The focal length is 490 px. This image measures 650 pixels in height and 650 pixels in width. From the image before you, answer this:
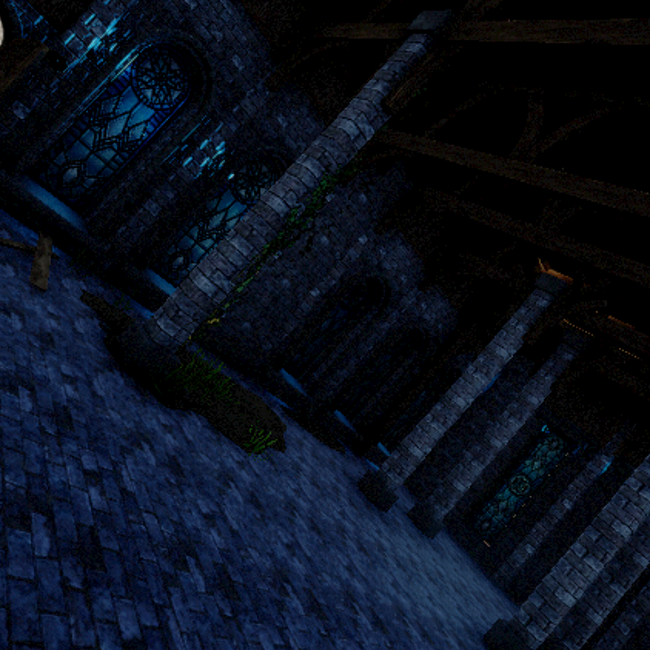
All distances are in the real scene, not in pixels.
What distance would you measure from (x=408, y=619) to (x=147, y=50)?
1055cm

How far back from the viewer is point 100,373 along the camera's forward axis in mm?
6050

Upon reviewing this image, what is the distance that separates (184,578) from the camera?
163 inches

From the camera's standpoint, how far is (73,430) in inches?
179

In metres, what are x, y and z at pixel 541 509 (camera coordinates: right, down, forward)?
(7.32, 6.14, 18.26)

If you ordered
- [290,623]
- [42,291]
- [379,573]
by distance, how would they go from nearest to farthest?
1. [290,623]
2. [42,291]
3. [379,573]

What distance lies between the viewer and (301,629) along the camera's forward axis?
16.5ft

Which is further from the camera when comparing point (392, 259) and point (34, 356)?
point (392, 259)

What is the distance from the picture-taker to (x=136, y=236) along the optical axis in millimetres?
9854

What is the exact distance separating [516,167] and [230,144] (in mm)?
5703

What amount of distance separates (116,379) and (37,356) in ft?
4.21

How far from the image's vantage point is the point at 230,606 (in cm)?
437

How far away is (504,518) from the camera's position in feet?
62.1

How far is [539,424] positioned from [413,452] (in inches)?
349

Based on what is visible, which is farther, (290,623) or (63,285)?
(63,285)

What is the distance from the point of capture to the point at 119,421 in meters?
5.43

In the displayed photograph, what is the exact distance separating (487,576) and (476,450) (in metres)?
5.26

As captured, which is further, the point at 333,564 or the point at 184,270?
the point at 184,270

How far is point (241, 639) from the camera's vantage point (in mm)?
4122

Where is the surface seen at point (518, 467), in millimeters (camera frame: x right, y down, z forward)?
(7046, 5095, 19464)

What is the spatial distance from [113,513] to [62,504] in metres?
0.50

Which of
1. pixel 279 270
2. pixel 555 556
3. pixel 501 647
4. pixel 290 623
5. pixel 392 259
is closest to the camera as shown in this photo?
pixel 290 623

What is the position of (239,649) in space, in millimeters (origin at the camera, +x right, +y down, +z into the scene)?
(-674, 2443, 4017)
